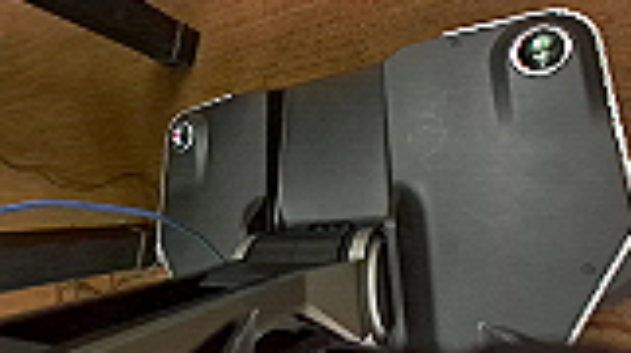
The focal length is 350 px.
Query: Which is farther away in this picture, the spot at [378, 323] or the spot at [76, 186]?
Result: the spot at [76, 186]
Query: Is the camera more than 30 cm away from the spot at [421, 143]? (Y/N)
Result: Y
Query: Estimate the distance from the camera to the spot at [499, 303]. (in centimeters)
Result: 37.2 cm
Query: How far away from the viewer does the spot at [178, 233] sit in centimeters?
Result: 59.8 cm
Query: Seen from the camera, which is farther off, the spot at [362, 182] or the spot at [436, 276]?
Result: the spot at [362, 182]
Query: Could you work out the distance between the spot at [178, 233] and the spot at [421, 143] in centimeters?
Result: 42.0 cm
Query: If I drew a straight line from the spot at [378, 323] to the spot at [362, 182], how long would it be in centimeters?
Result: 19.8 cm
